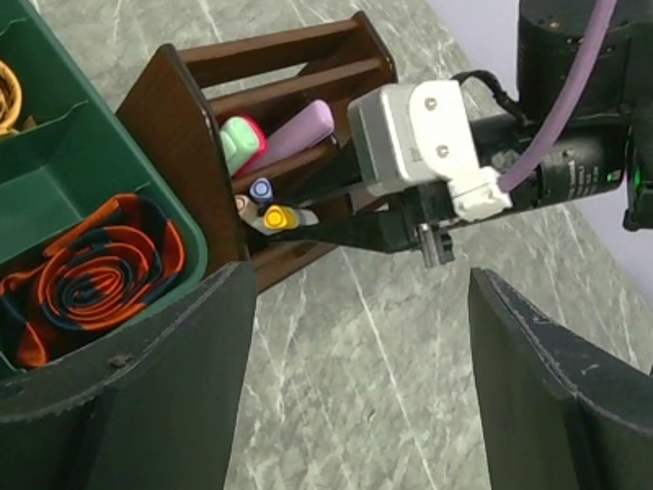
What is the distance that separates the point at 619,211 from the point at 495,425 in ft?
2.62

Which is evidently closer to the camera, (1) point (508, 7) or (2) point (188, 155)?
(2) point (188, 155)

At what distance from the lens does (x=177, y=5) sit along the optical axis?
560mm

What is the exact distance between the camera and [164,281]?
0.38m

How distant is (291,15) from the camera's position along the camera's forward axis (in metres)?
0.64

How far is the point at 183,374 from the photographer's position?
104 millimetres

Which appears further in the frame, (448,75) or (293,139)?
(448,75)

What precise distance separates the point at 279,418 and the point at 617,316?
513mm

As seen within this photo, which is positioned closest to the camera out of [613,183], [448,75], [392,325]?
[613,183]

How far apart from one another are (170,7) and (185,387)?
516mm

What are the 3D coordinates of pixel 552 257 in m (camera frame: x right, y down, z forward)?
(0.271, 0.015, 0.746)

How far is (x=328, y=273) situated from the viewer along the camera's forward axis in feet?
1.76

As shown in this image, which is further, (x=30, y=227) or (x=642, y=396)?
(x=30, y=227)

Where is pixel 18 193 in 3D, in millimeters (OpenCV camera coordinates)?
(-191, -33, 416)

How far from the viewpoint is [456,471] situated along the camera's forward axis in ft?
1.75

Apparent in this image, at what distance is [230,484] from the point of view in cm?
42.3

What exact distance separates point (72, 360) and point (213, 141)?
272mm

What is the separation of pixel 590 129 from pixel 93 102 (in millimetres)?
278

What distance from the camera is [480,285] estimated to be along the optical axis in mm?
134

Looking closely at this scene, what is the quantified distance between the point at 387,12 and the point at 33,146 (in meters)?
0.49

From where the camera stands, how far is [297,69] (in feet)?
1.67

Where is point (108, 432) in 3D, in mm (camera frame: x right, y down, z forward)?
(-25, 22, 78)

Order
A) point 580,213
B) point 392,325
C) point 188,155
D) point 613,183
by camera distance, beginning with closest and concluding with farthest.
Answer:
1. point 613,183
2. point 188,155
3. point 392,325
4. point 580,213
